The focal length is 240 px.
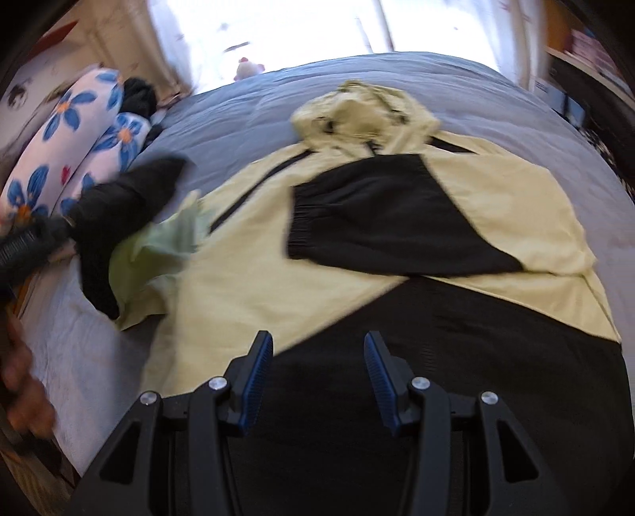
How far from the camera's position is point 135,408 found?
5.4 cm

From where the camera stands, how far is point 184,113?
2.518ft

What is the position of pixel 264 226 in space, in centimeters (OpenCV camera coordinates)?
(-6.5, -5.7, 28.5)

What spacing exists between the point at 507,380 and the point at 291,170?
358mm

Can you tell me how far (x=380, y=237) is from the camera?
241 mm

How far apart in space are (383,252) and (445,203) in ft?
0.343

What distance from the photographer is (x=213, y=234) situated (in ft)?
0.965

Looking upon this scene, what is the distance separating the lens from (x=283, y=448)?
0.149 meters

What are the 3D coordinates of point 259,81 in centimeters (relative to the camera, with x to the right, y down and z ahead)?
(-24.1, -78.4, 73.6)

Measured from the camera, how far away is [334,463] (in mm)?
137

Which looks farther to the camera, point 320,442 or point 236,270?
point 236,270

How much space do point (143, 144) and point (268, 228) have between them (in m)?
0.862

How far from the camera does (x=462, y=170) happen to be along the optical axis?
0.273m

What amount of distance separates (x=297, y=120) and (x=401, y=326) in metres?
0.361

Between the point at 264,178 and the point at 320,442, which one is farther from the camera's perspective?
the point at 264,178

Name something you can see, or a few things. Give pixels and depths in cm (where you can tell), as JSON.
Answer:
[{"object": "yellow-and-black jacket", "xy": [246, 285], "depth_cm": 24.3}, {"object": "grey bed", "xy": [253, 107], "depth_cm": 55.2}, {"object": "raised sleeve", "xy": [119, 222]}]

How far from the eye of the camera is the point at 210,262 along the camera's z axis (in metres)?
0.260

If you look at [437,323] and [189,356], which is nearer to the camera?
[437,323]
